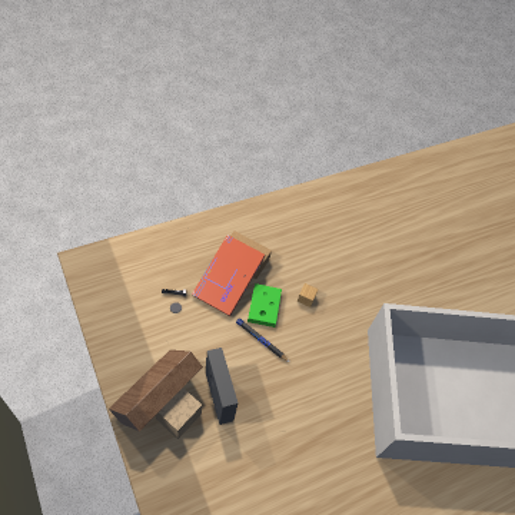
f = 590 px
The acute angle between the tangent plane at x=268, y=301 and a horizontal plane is 1°.
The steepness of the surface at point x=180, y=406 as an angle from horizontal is 0°.
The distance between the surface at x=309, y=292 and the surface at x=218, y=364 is 22.6 cm.
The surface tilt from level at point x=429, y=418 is 0°.
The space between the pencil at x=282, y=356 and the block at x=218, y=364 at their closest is 7.7 cm.
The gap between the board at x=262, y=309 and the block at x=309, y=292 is 3.0 cm.
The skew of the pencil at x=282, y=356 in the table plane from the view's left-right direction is 40°.
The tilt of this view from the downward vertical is 33°.
